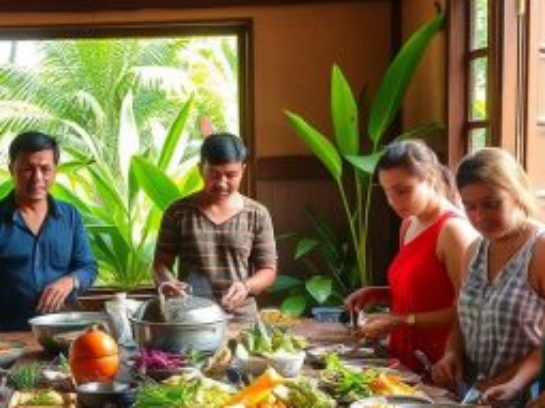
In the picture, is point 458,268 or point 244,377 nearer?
point 244,377

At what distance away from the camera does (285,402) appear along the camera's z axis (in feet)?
9.36

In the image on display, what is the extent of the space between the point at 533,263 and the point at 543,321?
0.19 metres

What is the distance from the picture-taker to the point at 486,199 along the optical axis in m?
3.48

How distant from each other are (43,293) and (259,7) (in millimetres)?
3128

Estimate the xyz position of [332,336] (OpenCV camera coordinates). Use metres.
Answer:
(0.24, 0.53, 4.26)

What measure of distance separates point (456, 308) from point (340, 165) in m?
2.54

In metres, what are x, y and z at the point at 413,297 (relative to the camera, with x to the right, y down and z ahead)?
(0.55, 0.37, 4.21)

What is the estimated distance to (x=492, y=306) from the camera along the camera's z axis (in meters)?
3.56

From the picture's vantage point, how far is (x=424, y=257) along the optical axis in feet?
13.7

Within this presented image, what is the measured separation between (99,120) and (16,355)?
271 inches

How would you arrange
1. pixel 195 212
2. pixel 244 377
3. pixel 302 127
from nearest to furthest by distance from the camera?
1. pixel 244 377
2. pixel 195 212
3. pixel 302 127

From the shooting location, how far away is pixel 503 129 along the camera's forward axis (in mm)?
5472

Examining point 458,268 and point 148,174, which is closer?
point 458,268

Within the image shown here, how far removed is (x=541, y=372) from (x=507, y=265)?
523 millimetres

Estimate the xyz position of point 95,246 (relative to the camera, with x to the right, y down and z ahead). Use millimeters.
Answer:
(-1160, 277, 6844)

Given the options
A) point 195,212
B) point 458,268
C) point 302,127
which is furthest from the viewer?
point 302,127

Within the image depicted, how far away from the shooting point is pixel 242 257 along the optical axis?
4982mm

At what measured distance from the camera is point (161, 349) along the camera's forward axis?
3.29 meters

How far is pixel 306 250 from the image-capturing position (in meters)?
6.59

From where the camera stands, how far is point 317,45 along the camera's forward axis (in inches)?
277

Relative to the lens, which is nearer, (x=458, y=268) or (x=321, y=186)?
(x=458, y=268)

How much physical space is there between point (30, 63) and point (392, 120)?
5577mm
